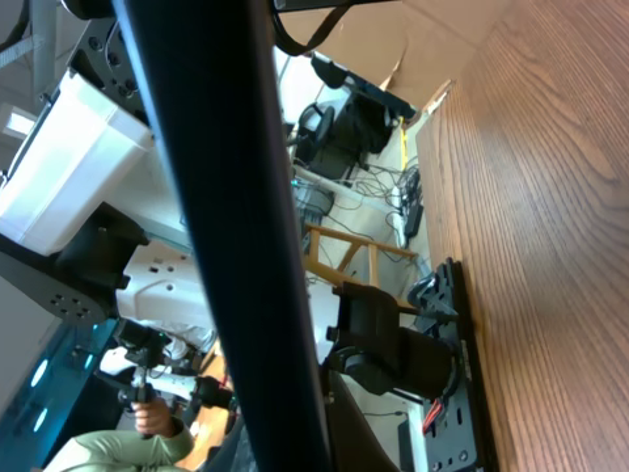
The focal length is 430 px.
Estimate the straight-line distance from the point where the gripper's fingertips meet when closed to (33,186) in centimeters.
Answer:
28.3

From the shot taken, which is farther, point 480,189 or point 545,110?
point 480,189

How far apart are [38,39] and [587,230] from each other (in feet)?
16.621

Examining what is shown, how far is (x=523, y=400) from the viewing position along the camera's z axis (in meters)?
0.380

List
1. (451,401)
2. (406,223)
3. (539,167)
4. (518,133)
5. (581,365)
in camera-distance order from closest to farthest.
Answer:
(581,365) < (451,401) < (539,167) < (518,133) < (406,223)

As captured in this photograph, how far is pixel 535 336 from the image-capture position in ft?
1.305

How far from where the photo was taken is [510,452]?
37.3 centimetres

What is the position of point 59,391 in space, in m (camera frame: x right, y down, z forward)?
(-2.723, 1.659, 4.510)

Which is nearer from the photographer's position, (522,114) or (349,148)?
(522,114)

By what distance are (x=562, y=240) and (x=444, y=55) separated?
1.705 feet

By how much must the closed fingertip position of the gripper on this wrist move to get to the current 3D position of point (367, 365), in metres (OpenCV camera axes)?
(0.048, 0.083, 0.292)

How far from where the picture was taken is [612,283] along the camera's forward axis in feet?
1.133

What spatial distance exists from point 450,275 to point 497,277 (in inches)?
2.59

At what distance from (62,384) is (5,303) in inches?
41.01

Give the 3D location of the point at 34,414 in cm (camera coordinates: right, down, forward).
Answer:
(-289.3, 184.9, 436.0)

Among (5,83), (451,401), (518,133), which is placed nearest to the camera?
(451,401)

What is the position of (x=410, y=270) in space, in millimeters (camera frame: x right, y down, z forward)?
(557, 200, 2464)

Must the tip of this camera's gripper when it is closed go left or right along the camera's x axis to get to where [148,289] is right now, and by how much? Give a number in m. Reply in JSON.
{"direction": "left", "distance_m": 0.143}

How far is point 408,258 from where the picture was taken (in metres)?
2.526

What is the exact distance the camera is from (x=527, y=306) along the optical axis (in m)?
0.421

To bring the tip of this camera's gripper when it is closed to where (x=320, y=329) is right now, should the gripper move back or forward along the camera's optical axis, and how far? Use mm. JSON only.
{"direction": "forward", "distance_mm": 294}

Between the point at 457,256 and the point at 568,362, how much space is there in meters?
0.230

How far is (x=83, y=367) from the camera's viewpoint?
4.669 m

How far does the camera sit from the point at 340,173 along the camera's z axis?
4321 millimetres

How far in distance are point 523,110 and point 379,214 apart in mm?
2643

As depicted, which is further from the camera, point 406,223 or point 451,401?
point 406,223

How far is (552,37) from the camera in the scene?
56.8 cm
